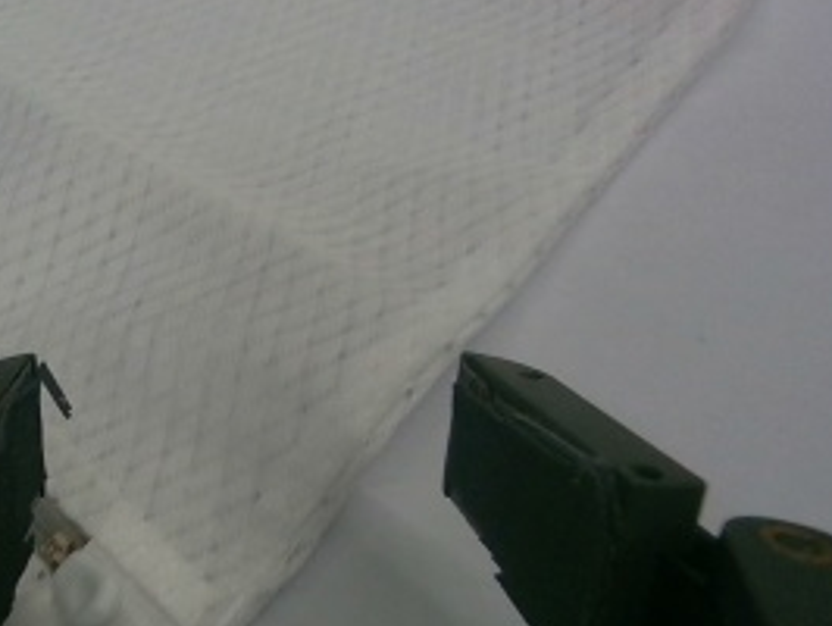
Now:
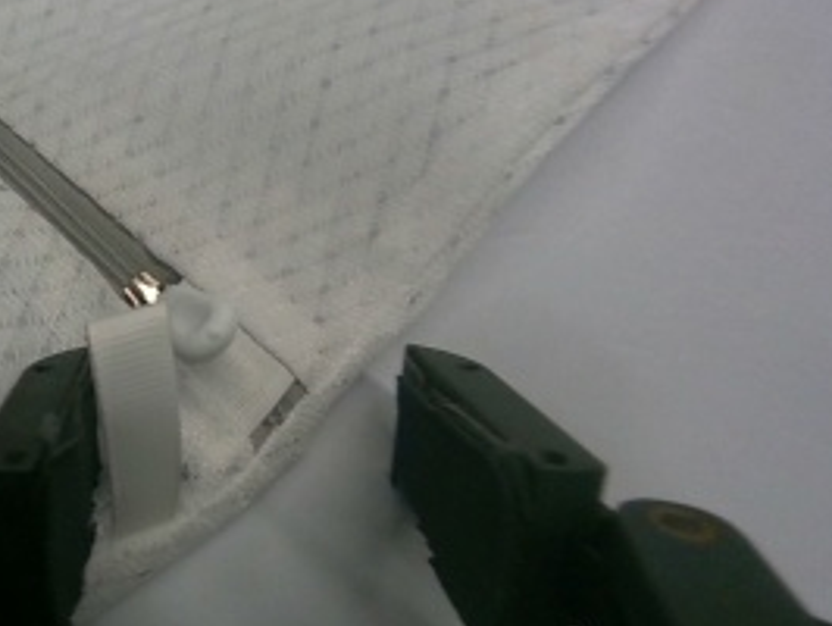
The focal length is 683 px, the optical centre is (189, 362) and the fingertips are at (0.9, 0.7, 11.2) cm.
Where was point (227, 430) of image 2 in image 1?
out of view
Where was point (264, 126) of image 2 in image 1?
[163, 403]
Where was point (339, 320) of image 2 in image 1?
[225, 578]
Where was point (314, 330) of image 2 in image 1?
[203, 587]
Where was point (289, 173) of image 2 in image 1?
[184, 443]
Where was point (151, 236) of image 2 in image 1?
[65, 499]
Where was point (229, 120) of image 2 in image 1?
[135, 398]
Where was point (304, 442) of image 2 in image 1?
out of view
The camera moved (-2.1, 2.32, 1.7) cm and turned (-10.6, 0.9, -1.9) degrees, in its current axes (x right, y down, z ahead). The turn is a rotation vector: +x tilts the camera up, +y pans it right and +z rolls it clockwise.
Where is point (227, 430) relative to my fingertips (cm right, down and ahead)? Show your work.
Match in image 1: out of view, so can't triangulate
Depth by eye ≈ 10.2 cm
Right of the camera = (x - centre x) * depth / focal length = (227 - 189) * 10.2 / 683 = 0.6 cm
Down from the camera = (y - centre y) * depth / focal length = (430 - 362) * 10.2 / 683 = 1.0 cm
Offset = (right, down, depth) - fingertips = (0.6, 1.0, 10.2) - (0.9, 0.7, 11.2) = (-0.3, 0.3, -1.0) cm
Between the fingers? yes
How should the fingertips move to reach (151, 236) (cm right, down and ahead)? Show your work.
Match in image 1: (65, 499)
Lens distortion: small
Corrected for the turn = (65, 499) rotated by (10.6, -0.9, 1.9) degrees = (54, 367)
Parallax in y = 367 - 236 = 131 px
Pixels from centre = 367 - 362 = 5 px
Depth = (focal length * move down - pixels from centre * move ahead) / parallax = (683 * 2.32 - 5 * 1.7) / 131 = (1584.56 - 8.5) / 131 = 1576.06 / 131 = 12.0 cm
Right of the camera = (x - centre x) * depth / focal length = (151 - 189) * 12.0 / 683 = -0.7 cm
Down from the camera = (y - centre y) * depth / focal length = (236 - 362) * 12.0 / 683 = -2.2 cm
Offset = (right, down, depth) - fingertips = (-0.7, -2.2, 12.0) - (0.9, 0.7, 11.2) = (-1.6, -2.9, 0.8) cm
Between the fingers? no
